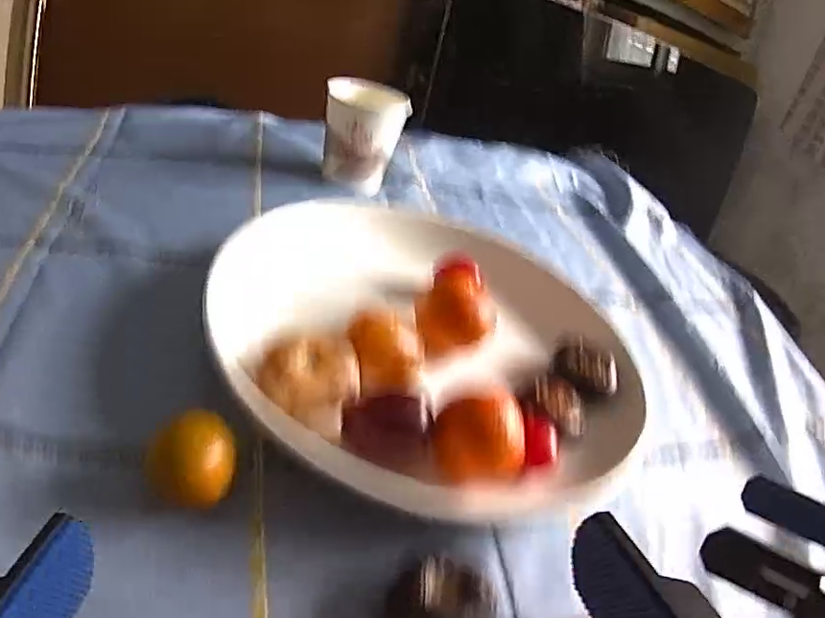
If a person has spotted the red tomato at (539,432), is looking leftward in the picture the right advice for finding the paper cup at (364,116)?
Yes
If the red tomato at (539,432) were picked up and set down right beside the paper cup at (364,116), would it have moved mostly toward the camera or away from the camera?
Away from the camera
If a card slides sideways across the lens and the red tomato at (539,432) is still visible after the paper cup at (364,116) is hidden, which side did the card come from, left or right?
Left
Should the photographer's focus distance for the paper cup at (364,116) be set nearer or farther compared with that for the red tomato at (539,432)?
Farther
